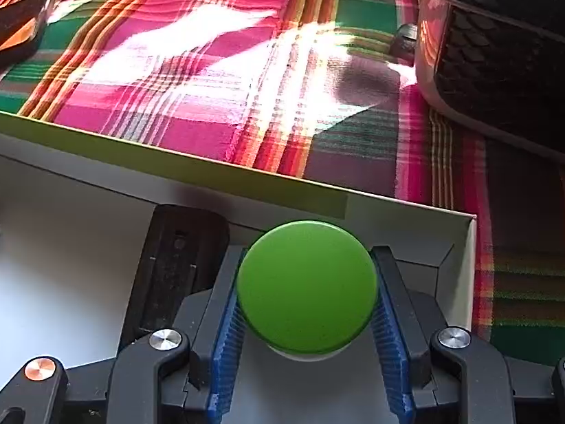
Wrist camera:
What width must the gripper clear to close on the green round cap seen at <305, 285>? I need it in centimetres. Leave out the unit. 3.3
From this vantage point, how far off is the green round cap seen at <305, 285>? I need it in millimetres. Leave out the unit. 95
